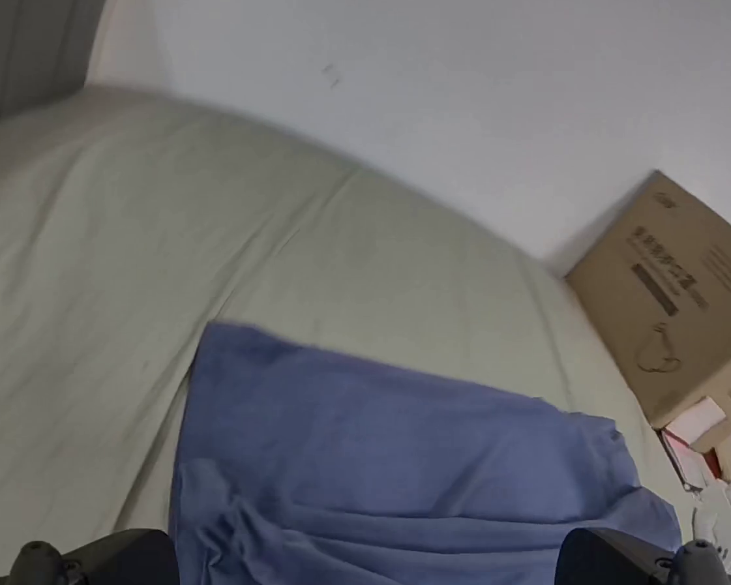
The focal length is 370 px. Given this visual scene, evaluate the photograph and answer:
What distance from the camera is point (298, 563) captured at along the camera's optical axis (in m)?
0.185

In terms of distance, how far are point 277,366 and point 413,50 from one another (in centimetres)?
80.2

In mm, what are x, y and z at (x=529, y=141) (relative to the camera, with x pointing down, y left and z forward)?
(-418, -427, 890)

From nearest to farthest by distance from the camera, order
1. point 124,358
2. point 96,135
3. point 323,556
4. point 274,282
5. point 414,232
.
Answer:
point 323,556 → point 124,358 → point 274,282 → point 96,135 → point 414,232

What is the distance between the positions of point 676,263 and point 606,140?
38.5cm

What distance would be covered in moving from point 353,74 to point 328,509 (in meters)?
0.875

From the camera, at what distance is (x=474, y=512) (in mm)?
279

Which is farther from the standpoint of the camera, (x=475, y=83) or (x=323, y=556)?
(x=475, y=83)

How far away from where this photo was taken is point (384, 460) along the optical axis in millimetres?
279

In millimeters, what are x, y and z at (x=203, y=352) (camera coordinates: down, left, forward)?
(44, 128, 273)

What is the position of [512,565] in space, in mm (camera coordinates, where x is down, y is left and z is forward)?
(236, -133, 249)

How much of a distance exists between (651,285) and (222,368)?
1.031 meters

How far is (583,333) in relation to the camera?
0.836 metres

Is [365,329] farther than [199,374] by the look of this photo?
Yes

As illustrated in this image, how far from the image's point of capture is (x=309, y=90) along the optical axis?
81.0 cm

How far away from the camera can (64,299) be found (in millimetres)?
240

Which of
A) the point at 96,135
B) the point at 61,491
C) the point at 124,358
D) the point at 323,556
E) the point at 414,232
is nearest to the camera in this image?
the point at 61,491

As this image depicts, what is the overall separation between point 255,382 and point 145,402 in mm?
88

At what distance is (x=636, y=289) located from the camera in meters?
0.855

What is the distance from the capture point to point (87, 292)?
25.6 cm

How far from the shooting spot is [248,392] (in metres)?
0.266

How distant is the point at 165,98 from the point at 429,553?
0.878 m

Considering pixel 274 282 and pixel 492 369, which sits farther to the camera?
pixel 492 369
